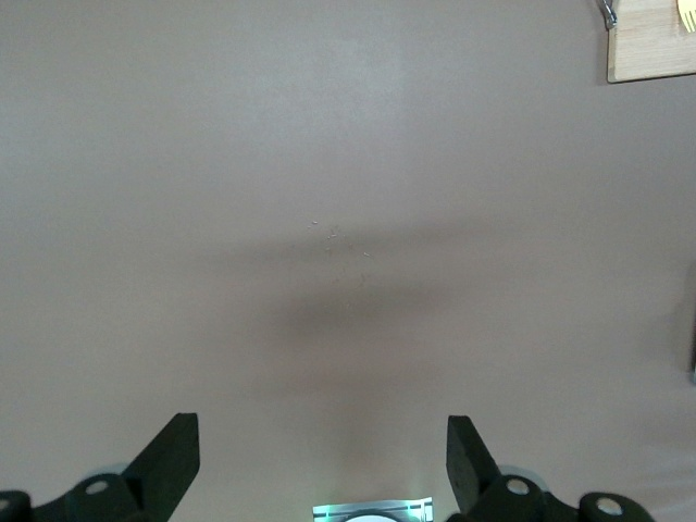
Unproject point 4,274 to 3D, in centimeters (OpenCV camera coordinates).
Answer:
(-47.3, 1.2, 57.0)

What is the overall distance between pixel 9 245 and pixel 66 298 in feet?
0.32

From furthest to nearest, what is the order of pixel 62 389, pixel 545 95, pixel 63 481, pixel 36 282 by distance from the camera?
pixel 63 481
pixel 62 389
pixel 36 282
pixel 545 95

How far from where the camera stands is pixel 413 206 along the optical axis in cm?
55.0

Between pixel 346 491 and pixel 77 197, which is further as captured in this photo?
pixel 346 491

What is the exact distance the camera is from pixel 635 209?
555 millimetres

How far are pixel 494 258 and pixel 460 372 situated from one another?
0.581ft

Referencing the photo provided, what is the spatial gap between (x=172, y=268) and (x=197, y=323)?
0.09 meters

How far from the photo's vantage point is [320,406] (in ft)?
2.07

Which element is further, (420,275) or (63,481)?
(63,481)

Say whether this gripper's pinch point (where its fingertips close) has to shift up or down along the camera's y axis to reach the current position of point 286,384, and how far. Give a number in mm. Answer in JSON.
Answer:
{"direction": "down", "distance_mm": 113}

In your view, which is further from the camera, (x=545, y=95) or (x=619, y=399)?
(x=619, y=399)

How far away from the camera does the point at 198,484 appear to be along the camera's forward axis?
671 mm

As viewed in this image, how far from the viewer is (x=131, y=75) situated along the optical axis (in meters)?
0.50

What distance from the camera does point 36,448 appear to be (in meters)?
0.65

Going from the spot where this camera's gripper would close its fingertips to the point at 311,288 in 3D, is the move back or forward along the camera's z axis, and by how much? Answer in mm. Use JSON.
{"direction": "forward", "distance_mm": 416}

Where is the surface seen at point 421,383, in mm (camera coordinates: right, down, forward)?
(104, 174, 624)

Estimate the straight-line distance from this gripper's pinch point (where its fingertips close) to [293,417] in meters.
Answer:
0.51

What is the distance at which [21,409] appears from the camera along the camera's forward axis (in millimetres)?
628

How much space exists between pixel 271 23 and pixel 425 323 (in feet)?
1.41

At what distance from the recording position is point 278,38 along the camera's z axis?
1.619 ft

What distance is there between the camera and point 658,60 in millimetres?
499

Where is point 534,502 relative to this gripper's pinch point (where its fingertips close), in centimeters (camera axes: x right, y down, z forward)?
(5.3, -0.6, -6.6)

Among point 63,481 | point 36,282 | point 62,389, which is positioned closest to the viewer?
point 36,282

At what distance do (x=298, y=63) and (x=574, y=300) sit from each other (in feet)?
1.59

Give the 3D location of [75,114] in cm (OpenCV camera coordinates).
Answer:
(-34.0, -18.6, 51.4)

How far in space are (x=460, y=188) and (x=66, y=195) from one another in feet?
1.67
